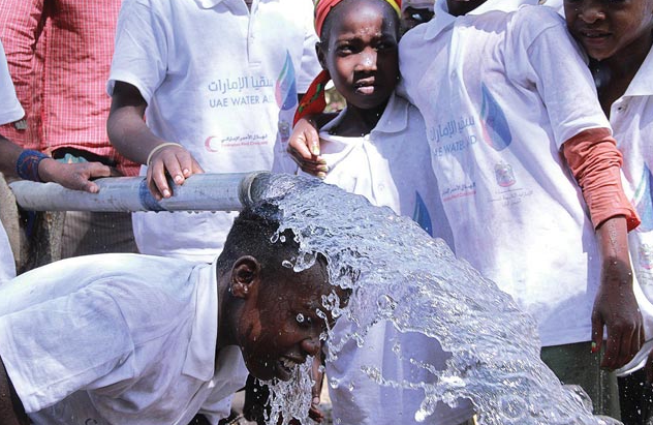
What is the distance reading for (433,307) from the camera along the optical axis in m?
2.65

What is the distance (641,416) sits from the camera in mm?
2964

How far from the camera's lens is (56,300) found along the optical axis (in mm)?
2419

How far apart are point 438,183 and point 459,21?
1.60ft

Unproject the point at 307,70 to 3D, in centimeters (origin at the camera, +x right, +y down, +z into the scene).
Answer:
(-7, -50, 386)

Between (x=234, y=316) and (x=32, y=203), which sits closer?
(x=234, y=316)

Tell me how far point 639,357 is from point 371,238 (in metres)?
0.84

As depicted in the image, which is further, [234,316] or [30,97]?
[30,97]

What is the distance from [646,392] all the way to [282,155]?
1376 mm

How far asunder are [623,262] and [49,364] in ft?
4.63

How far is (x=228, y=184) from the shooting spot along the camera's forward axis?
2.89 m

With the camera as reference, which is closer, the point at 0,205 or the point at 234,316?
the point at 234,316

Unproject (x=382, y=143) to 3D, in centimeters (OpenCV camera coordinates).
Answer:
(17, -21, 329)

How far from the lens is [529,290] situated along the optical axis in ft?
9.58

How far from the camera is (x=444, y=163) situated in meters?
3.11

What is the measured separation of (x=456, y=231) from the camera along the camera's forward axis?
310cm

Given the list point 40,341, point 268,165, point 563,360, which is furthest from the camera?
point 268,165

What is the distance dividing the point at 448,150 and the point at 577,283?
527 millimetres

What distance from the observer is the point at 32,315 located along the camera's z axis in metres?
2.38

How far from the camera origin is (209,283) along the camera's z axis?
265cm

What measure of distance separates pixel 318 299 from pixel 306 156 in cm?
76

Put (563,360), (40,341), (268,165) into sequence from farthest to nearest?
(268,165)
(563,360)
(40,341)

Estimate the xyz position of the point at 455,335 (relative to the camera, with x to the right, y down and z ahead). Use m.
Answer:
(0.31, 0.30, 2.66)
